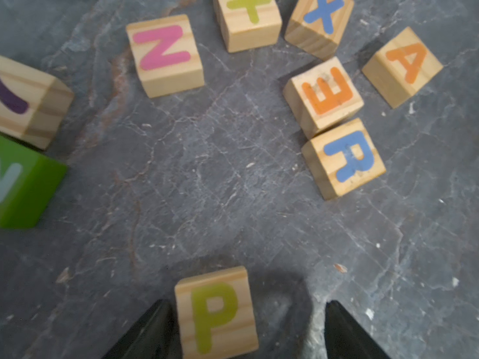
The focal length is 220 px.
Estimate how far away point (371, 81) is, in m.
0.131
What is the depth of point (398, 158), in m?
0.127
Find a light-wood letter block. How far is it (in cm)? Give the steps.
Location: (12, 98)
Opposite edges: (0, 131), (25, 65)
Span in pixels = √((25 - 0)² + (131 - 65)²) = 71 px
Physical span ≈ 2.9 cm
Distance from the camera = focal length × physical span / span in pixels = 220 × 2.9 / 71 = 9.0 cm
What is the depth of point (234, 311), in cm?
8.9
